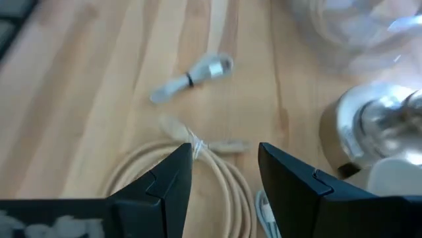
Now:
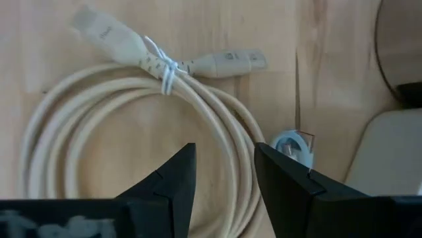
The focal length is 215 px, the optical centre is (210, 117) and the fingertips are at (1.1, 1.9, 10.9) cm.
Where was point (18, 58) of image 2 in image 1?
[120, 135]
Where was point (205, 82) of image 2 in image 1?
[217, 156]
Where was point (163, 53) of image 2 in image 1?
[195, 136]
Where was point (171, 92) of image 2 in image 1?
[198, 157]
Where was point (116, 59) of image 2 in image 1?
[172, 137]
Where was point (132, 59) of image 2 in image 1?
[180, 137]
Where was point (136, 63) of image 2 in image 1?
[182, 139]
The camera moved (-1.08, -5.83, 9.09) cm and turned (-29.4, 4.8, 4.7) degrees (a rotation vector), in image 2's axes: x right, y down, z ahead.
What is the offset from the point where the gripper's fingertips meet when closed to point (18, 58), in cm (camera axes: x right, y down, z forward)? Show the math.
Match in image 1: (120, 135)
Lens distortion: small
Without the rotation = (120, 135) rotated by (29.4, -4.8, -4.7) degrees = (86, 27)
Shift in x = 86 - 18 = 68 px
Pixels from centre = 86 - 210 = -124 px
Depth = (focal length * move right - pixels from centre * move ahead) / shift = (215 * (-1.08) - (-124) * 9.09) / 68 = (-232.2 - (-1127.16)) / 68 = 894.96 / 68 = 13.2 cm
Right of the camera = (x - centre x) * depth / focal length = (18 - 210) * 13.2 / 215 = -11.8 cm
Down from the camera = (y - centre y) * depth / focal length = (58 - 117) * 13.2 / 215 = -3.6 cm
From the fingertips = (right, down, depth) - fingertips = (-11.8, -3.6, 13.2) - (1.1, 1.9, 10.9) = (-12.9, -5.5, 2.3) cm
Between the fingers? no
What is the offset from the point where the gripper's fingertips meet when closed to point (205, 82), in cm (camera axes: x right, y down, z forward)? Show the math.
Match in image 1: (217, 156)
Lens distortion: small
Without the rotation = (217, 156) rotated by (29.4, -4.8, -4.7) degrees = (197, 43)
Shift in y = 43 - 82 = -39 px
Pixels from centre = 43 - 117 = -74 px
Depth = (focal length * move down - pixels from centre * move ahead) / shift = (215 * (-5.83) - (-74) * 9.09) / (-39) = (-1253.45 - (-672.66)) / (-39) = -580.79 / (-39) = 14.9 cm
Right of the camera = (x - centre x) * depth / focal length = (205 - 210) * 14.9 / 215 = -0.3 cm
Down from the camera = (y - centre y) * depth / focal length = (82 - 117) * 14.9 / 215 = -2.4 cm
From the fingertips = (right, down, depth) - fingertips = (-0.3, -2.4, 14.9) - (1.1, 1.9, 10.9) = (-1.4, -4.3, 4.0) cm
Between the fingers? no
